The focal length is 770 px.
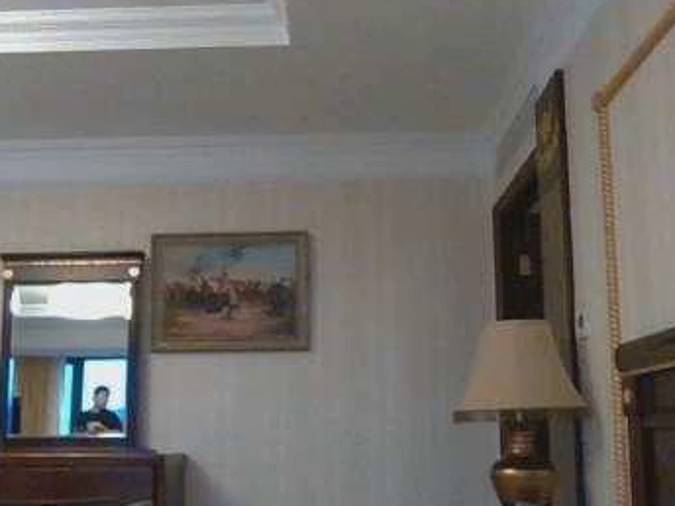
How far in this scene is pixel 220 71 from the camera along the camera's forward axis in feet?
10.967

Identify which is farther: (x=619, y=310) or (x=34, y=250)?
(x=34, y=250)

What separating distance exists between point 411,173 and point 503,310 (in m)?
0.856

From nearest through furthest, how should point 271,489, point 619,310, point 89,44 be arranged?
point 619,310
point 89,44
point 271,489

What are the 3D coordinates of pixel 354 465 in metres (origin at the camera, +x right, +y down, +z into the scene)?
(0.080, 1.036, 3.656)

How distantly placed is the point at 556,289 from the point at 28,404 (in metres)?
2.542

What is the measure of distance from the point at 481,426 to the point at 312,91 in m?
1.769

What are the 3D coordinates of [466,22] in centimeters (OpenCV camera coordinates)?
(47.8, -85.8, 302.6)

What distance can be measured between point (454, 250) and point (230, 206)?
115.5cm

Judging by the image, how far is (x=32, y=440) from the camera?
3.620 m

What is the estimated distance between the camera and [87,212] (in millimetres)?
3939

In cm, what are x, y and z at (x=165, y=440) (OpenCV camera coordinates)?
(-84.5, 92.2, 366.7)

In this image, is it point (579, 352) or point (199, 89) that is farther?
point (199, 89)

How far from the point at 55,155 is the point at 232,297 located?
1.200m

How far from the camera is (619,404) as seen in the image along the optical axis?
220.6cm

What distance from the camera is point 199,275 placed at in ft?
12.685

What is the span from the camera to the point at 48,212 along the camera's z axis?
3937 mm

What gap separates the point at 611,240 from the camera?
7.625ft

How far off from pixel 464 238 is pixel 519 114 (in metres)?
0.721

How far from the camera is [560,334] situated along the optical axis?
2.756 meters

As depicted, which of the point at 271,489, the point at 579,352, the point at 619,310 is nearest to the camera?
the point at 619,310

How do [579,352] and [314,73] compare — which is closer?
[579,352]

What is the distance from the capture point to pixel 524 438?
244.3 centimetres
